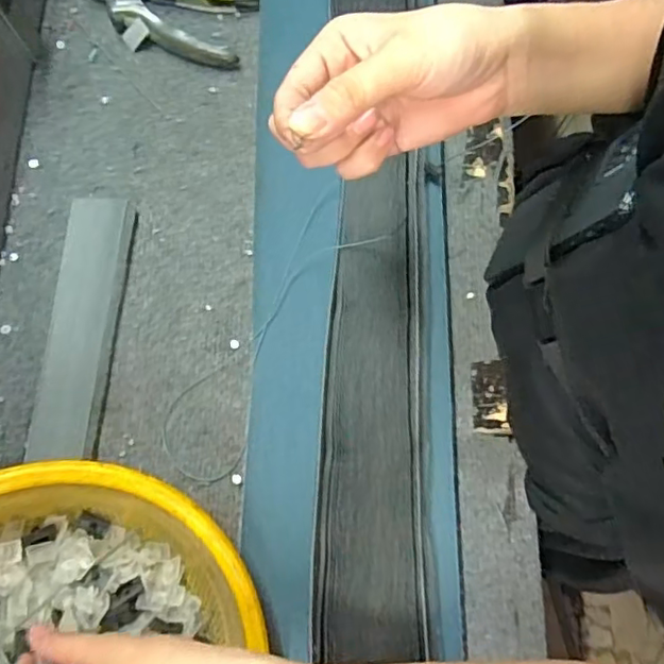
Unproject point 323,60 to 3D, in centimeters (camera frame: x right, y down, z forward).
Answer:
(-0.4, -12.6, 27.9)

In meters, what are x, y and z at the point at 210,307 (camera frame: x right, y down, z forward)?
(-0.091, -0.020, 0.477)

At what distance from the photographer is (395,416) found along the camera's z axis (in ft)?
1.386

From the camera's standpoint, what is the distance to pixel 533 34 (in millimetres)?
284

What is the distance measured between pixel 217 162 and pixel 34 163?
149 millimetres

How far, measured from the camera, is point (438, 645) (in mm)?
407

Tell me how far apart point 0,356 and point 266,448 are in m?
0.210

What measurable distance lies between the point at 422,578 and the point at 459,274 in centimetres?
21.2

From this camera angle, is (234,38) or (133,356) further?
(234,38)

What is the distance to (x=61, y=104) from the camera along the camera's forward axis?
1.684 ft

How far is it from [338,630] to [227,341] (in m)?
0.202

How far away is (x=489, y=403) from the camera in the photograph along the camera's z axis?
463 millimetres

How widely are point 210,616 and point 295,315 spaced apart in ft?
0.656

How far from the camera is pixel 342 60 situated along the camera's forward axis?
0.919ft

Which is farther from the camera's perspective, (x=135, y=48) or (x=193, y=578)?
(x=135, y=48)

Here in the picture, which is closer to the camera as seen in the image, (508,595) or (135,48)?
(508,595)

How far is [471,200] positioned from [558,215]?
0.126 metres

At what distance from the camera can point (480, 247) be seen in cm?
48.4

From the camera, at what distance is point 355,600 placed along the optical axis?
1.306 ft

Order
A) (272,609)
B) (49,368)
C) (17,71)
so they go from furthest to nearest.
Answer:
1. (17,71)
2. (49,368)
3. (272,609)

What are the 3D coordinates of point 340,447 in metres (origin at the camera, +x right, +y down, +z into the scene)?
(0.006, 0.073, 0.417)

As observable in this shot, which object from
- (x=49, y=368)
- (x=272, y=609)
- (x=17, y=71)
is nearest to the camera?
(x=272, y=609)

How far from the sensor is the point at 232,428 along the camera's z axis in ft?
1.507
